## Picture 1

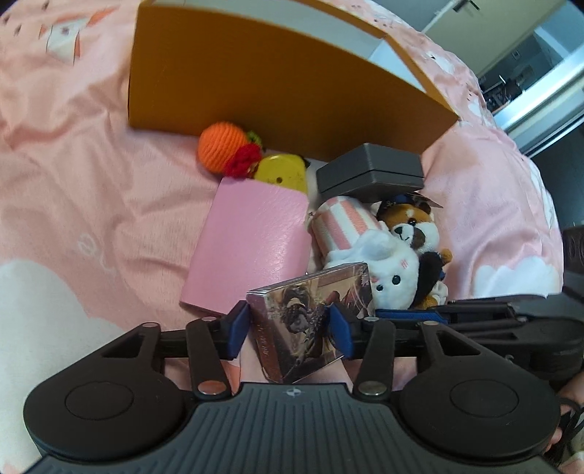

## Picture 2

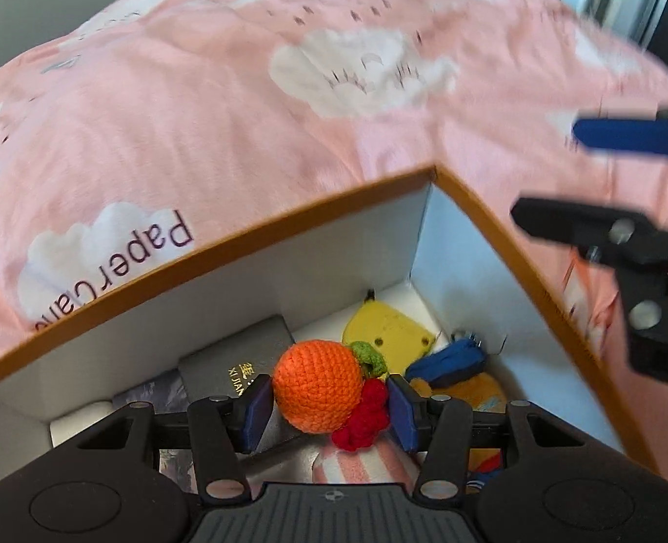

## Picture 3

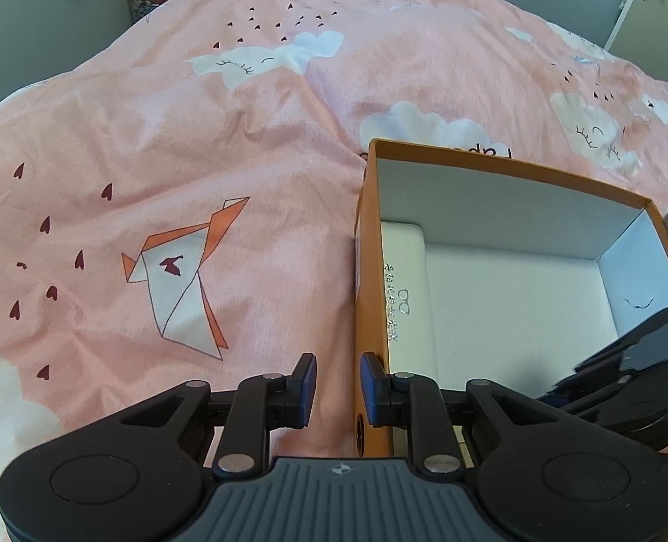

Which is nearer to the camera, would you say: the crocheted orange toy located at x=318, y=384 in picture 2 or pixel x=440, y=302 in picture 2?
crocheted orange toy located at x=318, y=384 in picture 2

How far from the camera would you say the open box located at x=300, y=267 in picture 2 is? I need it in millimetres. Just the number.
194

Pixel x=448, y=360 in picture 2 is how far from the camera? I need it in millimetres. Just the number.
179

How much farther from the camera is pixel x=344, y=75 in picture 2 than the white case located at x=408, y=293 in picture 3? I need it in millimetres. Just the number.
89

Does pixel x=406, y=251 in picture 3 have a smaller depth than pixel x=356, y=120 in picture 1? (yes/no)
No.

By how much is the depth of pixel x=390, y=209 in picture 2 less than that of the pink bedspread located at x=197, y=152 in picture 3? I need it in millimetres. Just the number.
105

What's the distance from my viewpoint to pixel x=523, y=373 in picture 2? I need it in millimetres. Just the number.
171

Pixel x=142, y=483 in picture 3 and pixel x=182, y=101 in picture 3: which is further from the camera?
pixel x=182, y=101 in picture 3

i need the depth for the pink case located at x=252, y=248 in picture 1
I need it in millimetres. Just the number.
187

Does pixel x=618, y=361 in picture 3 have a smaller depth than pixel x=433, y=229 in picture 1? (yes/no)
Yes.

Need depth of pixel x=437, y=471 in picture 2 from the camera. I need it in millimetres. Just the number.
63

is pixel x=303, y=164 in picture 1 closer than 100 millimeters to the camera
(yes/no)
No.

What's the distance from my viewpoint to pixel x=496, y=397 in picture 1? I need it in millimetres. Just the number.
45

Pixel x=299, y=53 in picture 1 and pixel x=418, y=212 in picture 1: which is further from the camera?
pixel x=418, y=212 in picture 1

